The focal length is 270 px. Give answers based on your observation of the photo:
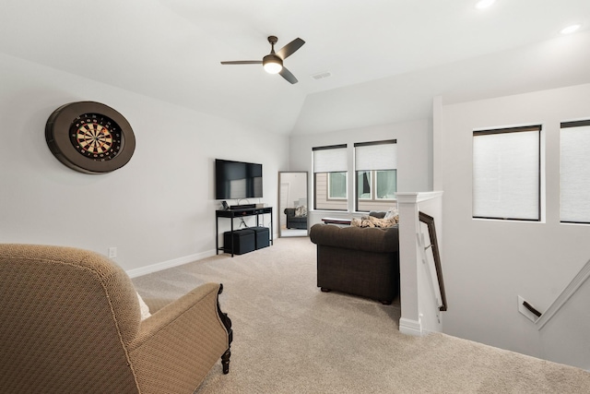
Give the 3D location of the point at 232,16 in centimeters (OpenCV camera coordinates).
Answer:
(-71, -207, 306)

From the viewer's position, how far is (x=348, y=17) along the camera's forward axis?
309cm

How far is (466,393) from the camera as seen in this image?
5.06 ft

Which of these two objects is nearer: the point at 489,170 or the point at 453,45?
the point at 453,45

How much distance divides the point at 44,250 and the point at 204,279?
298 cm

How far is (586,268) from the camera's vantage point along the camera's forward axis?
1.85m

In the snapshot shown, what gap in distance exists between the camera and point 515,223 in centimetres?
420

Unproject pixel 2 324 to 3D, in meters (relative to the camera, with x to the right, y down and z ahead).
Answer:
(-0.94, 0.41, 0.86)

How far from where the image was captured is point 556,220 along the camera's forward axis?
3973mm

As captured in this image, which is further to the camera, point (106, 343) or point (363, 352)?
point (363, 352)

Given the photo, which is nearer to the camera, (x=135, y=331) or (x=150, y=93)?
(x=135, y=331)

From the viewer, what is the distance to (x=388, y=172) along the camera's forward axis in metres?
6.01

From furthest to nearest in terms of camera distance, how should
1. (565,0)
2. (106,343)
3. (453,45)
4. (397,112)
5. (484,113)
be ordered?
1. (397,112)
2. (484,113)
3. (453,45)
4. (565,0)
5. (106,343)

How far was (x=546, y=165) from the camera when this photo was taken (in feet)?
13.3

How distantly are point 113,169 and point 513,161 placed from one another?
603cm

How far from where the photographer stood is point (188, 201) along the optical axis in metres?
4.49

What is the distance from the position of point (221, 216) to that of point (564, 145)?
559 cm

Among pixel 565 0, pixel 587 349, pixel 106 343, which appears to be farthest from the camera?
pixel 565 0

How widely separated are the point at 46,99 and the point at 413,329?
4.38 meters

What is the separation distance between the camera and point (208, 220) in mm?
4859

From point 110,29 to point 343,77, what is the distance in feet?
11.1

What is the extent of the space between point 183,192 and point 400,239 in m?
3.50

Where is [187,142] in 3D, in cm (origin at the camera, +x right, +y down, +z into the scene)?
(-180, -91, 448)
